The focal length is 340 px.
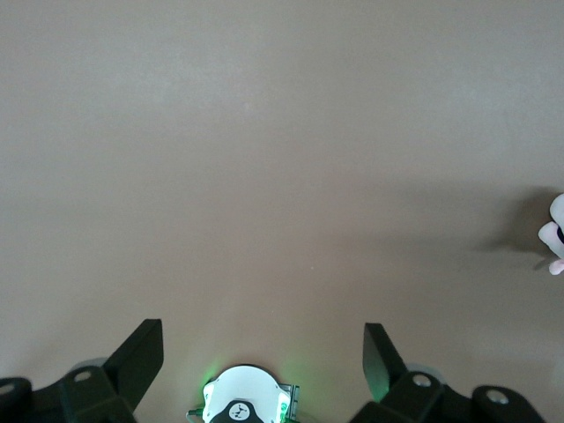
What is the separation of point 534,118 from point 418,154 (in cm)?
18.6

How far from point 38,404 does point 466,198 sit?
24.47 inches

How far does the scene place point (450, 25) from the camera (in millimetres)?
514

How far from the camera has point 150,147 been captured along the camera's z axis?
23.49 inches

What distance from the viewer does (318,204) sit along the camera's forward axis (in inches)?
23.72

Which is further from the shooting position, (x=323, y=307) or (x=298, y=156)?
(x=323, y=307)

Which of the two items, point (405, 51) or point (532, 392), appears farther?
point (532, 392)

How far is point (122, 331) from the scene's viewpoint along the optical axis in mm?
702

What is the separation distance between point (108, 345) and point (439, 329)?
0.672 m

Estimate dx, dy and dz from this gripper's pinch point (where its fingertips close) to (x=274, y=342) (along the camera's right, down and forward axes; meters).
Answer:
(-0.010, 0.192, 0.519)

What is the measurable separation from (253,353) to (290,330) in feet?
0.313

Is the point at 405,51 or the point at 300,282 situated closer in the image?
the point at 405,51

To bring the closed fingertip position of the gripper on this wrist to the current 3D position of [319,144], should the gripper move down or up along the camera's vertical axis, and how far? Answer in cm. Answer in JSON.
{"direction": "up", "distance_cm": 18.1}

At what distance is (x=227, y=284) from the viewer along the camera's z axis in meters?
0.656

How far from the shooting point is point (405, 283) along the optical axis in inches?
24.79

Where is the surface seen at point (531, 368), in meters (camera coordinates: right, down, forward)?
(0.477, 0.296, 0.654)

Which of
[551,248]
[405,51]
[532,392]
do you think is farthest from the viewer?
[532,392]

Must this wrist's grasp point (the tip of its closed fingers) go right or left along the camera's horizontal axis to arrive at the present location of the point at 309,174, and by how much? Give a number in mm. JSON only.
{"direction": "right", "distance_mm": 54}

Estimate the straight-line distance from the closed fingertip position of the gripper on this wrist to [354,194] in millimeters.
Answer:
459

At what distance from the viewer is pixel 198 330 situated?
688 mm

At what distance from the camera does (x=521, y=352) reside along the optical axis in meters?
0.647

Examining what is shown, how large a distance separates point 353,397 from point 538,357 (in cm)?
36.3

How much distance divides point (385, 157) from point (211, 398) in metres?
0.578

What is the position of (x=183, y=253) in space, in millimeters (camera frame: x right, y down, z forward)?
(-191, 72, 646)

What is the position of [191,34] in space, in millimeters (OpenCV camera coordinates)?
(-149, -289, 543)

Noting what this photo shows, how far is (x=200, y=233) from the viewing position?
633 mm

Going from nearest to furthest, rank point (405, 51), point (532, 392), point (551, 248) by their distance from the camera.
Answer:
point (405, 51)
point (551, 248)
point (532, 392)
